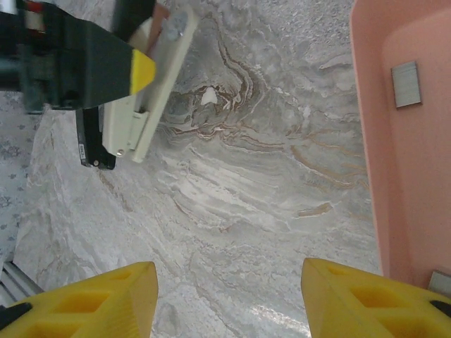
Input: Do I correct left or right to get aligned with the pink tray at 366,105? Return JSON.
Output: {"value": "right"}
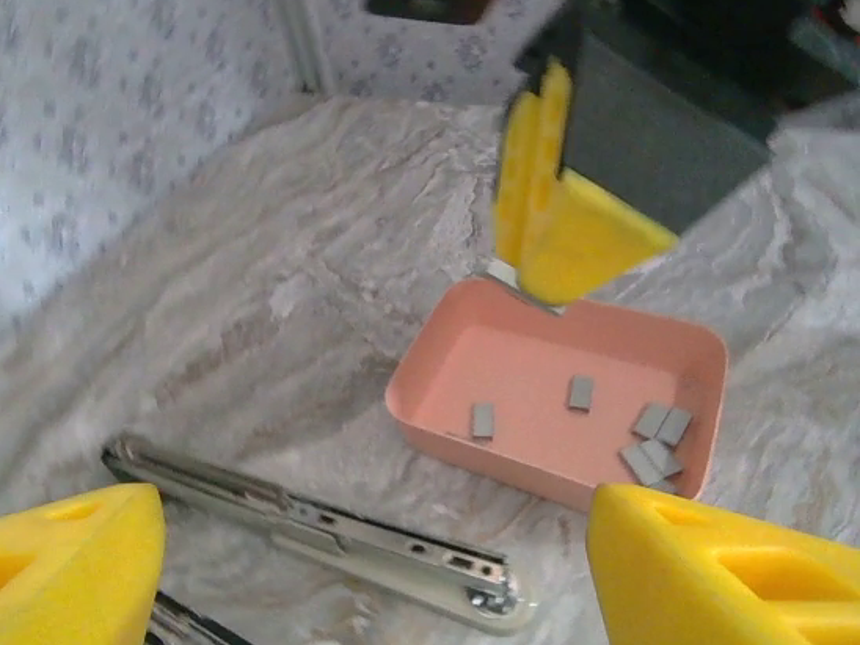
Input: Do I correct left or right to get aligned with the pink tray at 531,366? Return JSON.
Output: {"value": "right"}
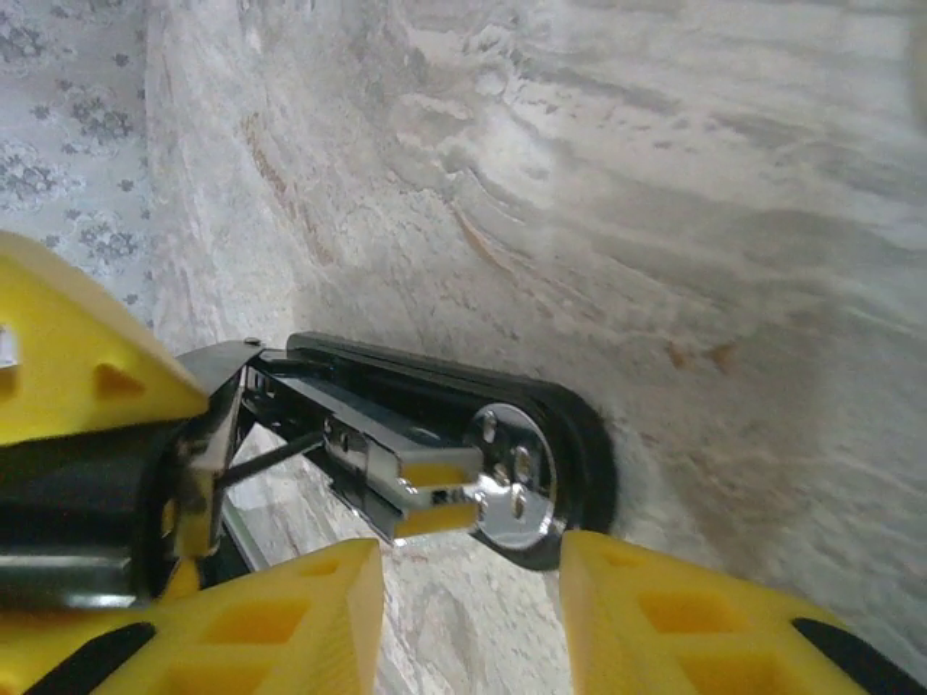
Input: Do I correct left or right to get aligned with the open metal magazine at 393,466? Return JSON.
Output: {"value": "left"}
